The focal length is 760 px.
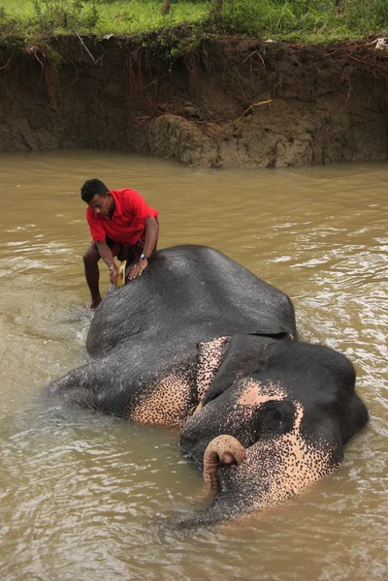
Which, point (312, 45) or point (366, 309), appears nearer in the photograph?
point (366, 309)

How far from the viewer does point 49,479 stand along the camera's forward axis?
3.26m

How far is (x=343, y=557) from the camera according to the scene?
8.84ft

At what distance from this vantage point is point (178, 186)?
30.0 ft

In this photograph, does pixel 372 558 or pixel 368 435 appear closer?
pixel 372 558

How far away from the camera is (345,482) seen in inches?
121

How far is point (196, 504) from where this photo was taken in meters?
2.96

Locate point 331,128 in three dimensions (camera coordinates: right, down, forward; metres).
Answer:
(1.99, -2.35, 11.07)

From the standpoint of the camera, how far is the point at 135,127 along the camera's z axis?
38.2 ft

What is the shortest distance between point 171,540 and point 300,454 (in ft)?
1.83

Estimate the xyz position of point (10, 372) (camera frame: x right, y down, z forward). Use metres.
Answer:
(-1.05, 0.47, 4.37)

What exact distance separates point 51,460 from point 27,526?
20.5 inches

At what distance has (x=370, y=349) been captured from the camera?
4.60 meters

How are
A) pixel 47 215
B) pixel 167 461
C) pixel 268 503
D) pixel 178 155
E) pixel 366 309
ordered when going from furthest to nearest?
pixel 178 155 → pixel 47 215 → pixel 366 309 → pixel 167 461 → pixel 268 503

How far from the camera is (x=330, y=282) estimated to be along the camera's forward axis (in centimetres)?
588

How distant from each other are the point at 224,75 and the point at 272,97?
0.77m

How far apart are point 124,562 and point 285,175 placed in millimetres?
7808

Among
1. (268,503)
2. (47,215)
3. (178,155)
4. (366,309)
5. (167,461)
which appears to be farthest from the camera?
(178,155)

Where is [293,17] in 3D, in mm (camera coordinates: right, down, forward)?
(1540, -4228, 11828)

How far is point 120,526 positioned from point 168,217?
509cm

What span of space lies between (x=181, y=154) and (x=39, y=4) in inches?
174

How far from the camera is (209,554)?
2.65 m

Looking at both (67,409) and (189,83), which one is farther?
(189,83)
